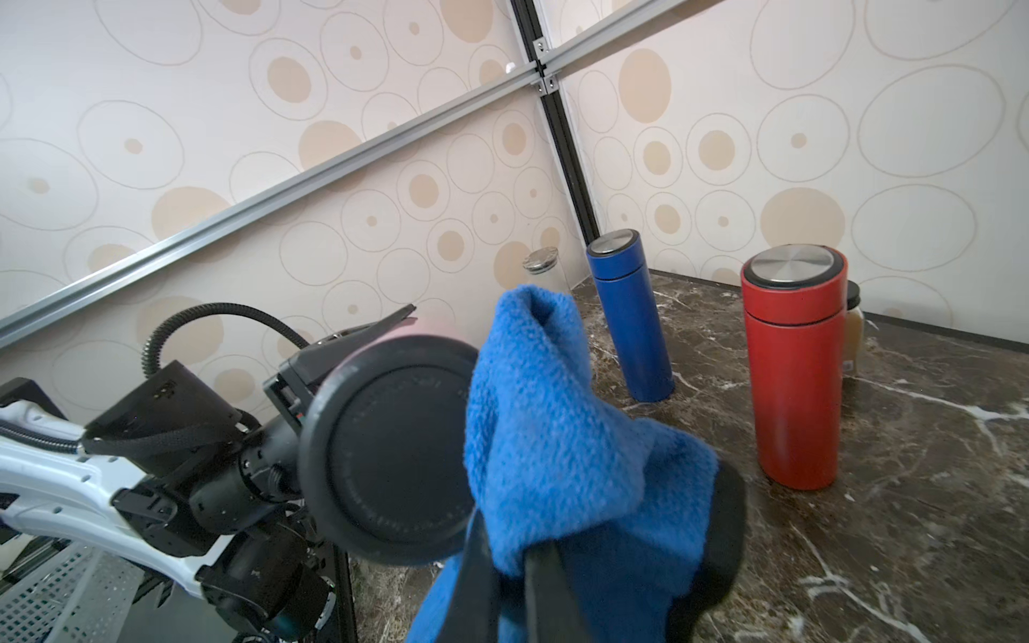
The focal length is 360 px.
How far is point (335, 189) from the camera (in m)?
0.621
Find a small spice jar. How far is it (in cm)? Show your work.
Position in the image: (855, 318)
Edge pixels: (851, 373), (857, 284)
Size in pixels = √((857 - 851)² + (373 - 284)²) = 89 px
Actual size ≈ 10.0 cm
Depth = focal length × actual size / size in pixels = 360 × 10.0 / 89 = 40.4 cm
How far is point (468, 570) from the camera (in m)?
0.070
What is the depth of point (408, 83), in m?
0.639
